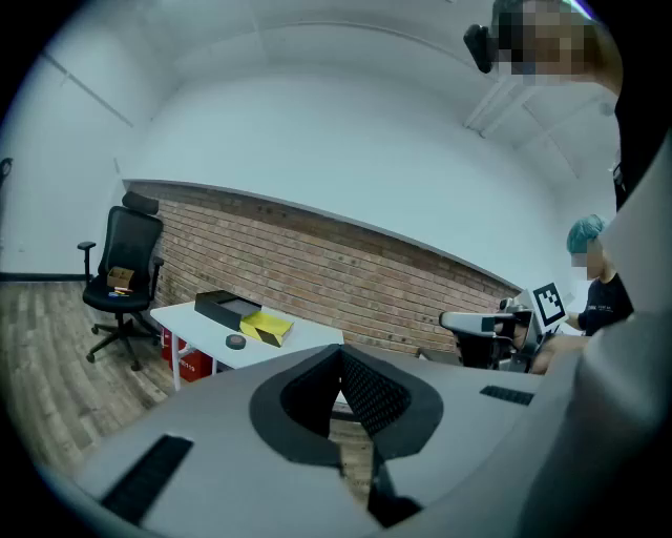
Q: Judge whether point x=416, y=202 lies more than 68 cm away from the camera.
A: yes
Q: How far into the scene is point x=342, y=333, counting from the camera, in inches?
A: The depth is 39.1 in.
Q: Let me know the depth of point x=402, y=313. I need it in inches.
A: About 39.8 in from the camera.
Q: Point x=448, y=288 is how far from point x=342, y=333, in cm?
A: Approximately 84.0 cm.
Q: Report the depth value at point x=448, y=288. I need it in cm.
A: 102.9 cm, roughly.
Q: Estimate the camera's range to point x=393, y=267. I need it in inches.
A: I'd estimate 40.1 in.
